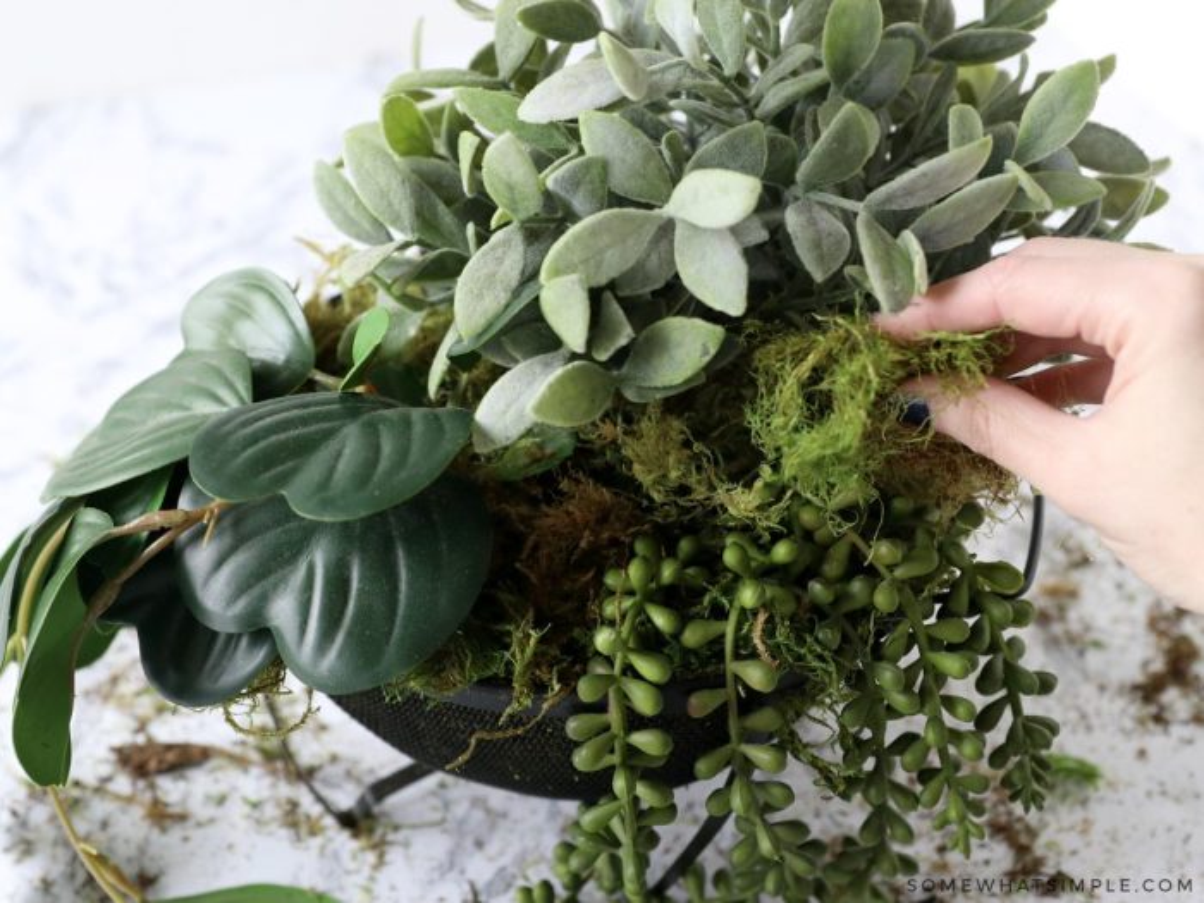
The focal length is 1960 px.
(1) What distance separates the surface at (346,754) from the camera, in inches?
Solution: 29.2in
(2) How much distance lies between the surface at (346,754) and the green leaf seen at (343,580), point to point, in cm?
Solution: 21.2cm
